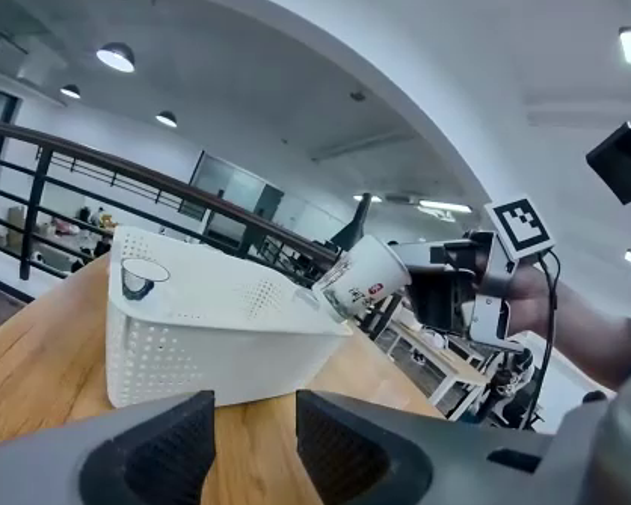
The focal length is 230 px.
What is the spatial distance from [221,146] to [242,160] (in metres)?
0.760

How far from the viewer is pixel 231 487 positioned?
148mm

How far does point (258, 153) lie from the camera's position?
5839 millimetres

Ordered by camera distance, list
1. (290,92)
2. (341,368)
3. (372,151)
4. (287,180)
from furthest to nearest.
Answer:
(287,180) → (372,151) → (290,92) → (341,368)

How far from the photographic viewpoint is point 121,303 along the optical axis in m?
0.123

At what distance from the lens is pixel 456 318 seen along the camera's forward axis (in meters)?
0.245

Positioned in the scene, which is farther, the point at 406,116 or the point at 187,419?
the point at 406,116

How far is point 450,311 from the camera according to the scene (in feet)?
0.814

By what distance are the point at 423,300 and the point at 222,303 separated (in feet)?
1.239

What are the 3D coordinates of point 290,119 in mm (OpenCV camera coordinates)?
(-433, -2936, 4750)

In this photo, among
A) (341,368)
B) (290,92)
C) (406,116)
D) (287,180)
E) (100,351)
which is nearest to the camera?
(100,351)

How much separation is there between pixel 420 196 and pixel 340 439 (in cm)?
587.9

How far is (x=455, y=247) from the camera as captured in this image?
238mm

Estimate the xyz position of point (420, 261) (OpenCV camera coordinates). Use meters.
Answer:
(0.114, 0.008, 0.249)

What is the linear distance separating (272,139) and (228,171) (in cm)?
156.0

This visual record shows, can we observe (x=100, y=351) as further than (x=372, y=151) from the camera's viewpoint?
No

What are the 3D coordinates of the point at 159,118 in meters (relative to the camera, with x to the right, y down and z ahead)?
(-3.465, -3.360, 4.245)

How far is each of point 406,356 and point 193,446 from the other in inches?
183.38

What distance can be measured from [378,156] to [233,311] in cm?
521.3

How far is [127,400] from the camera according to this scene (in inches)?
5.46

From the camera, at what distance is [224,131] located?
535.2 centimetres

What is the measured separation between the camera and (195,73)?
3514 mm
